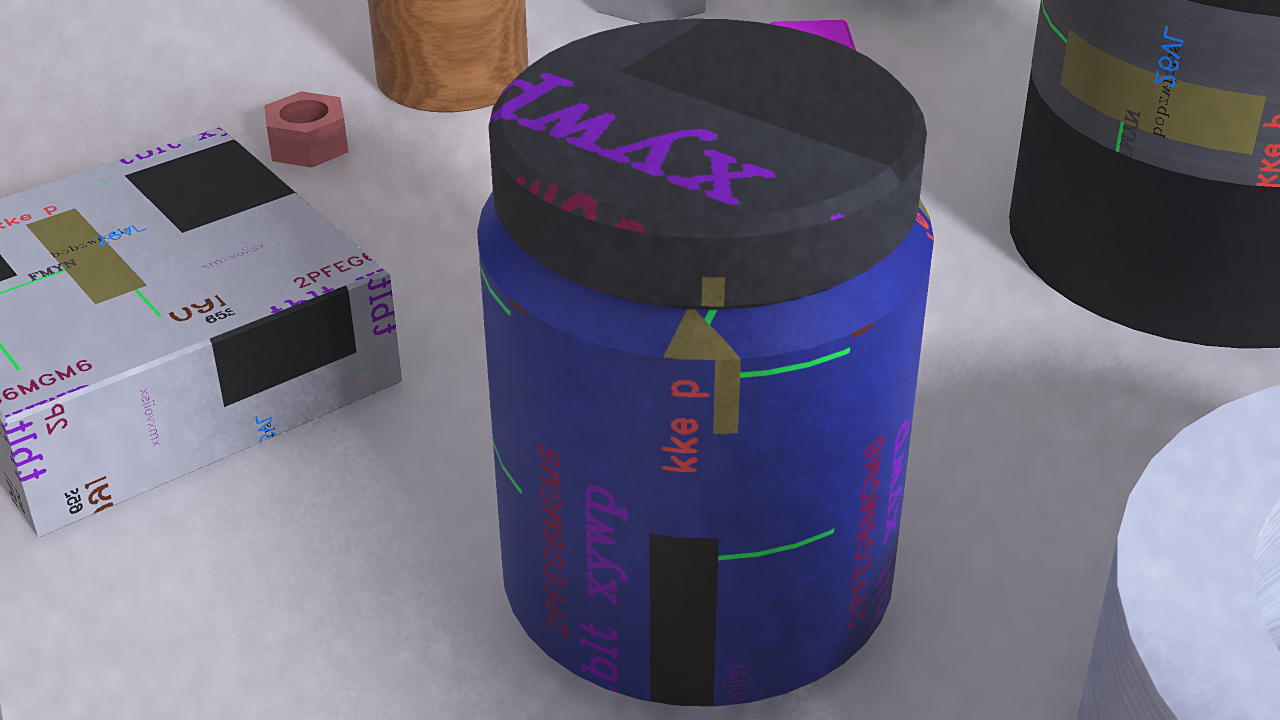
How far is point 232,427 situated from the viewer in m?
0.327

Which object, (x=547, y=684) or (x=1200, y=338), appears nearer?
(x=547, y=684)

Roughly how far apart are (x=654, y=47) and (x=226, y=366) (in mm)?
112

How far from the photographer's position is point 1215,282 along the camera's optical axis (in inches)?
13.76

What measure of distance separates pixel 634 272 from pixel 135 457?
0.134 m

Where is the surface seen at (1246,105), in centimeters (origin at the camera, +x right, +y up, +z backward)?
(11.8, 4.9, -32.5)

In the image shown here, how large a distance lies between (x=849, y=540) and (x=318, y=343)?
123 mm

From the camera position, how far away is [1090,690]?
0.820 feet

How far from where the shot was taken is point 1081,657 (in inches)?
11.31

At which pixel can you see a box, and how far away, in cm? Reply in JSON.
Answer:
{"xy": [172, 324], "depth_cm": 31.8}

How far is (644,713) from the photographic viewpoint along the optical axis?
278 mm

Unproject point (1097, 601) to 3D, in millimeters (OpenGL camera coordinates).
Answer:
(81, -43, -298)

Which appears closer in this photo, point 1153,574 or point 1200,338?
point 1153,574

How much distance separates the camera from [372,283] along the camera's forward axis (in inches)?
13.05

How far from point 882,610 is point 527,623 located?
0.060 meters

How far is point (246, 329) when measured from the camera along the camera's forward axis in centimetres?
31.8

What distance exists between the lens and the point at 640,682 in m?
0.270

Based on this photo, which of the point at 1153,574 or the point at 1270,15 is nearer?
the point at 1153,574
